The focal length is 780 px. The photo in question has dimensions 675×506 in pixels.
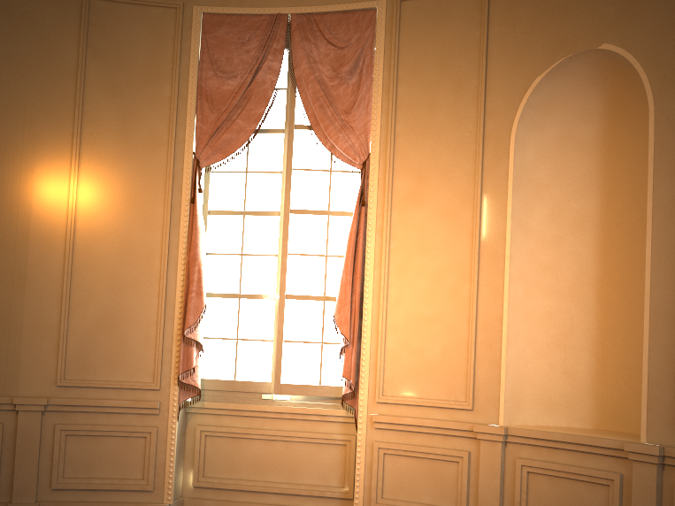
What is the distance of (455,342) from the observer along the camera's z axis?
501cm

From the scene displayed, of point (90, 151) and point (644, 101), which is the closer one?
point (644, 101)

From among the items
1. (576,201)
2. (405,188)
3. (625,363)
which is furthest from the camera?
(405,188)

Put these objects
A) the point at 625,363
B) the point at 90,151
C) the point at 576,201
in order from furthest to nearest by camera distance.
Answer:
the point at 90,151, the point at 576,201, the point at 625,363

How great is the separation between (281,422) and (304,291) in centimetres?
97

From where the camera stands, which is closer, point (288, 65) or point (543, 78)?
point (543, 78)

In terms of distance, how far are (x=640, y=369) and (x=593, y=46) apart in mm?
1922

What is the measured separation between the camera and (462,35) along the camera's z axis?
5302 mm

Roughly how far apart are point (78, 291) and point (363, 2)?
2.86 m

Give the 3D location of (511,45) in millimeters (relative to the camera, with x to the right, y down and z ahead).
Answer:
(1110, -1314, 5064)

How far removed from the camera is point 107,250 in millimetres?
5657

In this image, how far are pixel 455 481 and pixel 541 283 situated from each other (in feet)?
4.53

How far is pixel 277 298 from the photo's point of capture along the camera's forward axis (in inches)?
227

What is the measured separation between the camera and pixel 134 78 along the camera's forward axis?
5835 millimetres

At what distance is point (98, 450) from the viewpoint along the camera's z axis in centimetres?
548

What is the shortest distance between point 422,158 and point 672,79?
1.69 m

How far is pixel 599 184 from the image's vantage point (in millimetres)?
4980

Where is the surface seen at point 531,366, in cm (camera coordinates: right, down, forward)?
(123, 72, 489)

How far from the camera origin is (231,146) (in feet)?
19.0

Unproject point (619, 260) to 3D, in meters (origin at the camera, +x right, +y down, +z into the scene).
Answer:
(1.75, 0.05, 4.82)

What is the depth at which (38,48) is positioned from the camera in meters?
5.71

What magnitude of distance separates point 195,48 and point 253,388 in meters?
2.52

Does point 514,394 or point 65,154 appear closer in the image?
point 514,394
